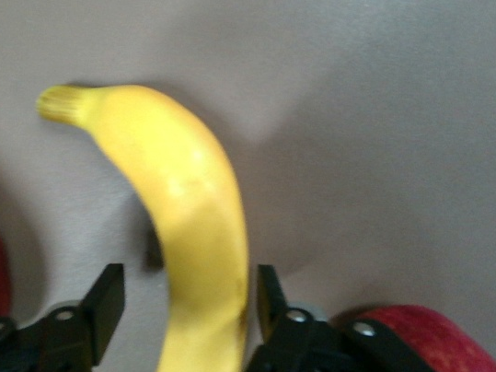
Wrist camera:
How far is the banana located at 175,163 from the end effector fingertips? 6.8 centimeters.
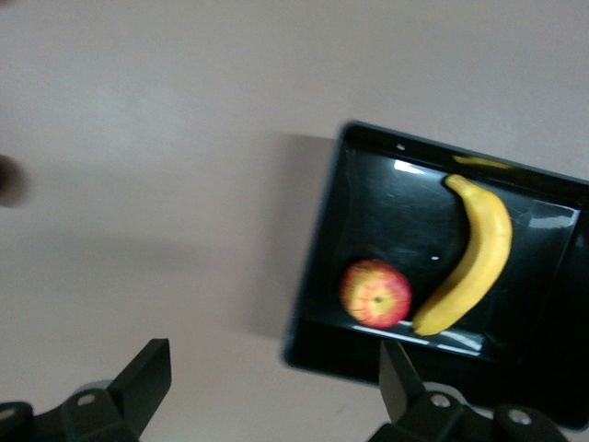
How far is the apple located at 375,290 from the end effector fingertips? 22.4 centimeters.
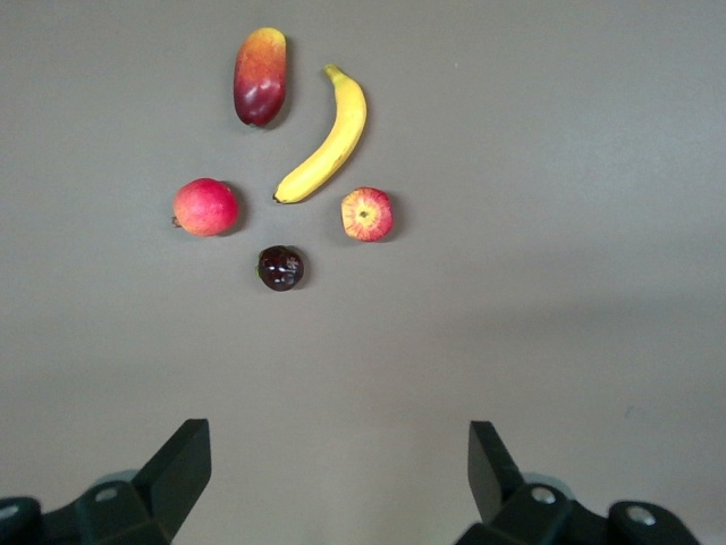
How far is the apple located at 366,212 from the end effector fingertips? 40.2 centimeters.
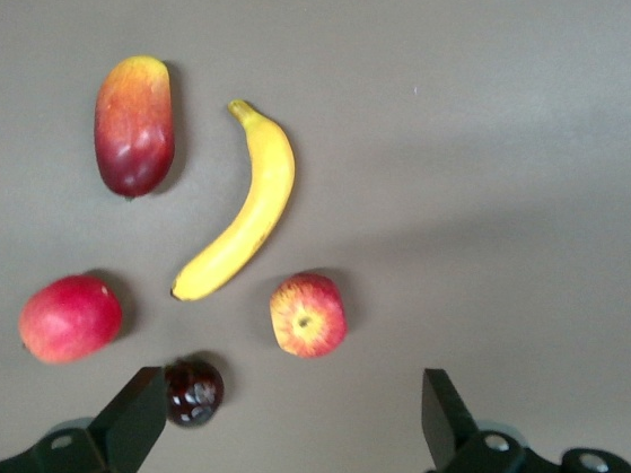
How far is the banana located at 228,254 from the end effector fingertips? 23.5 centimeters.
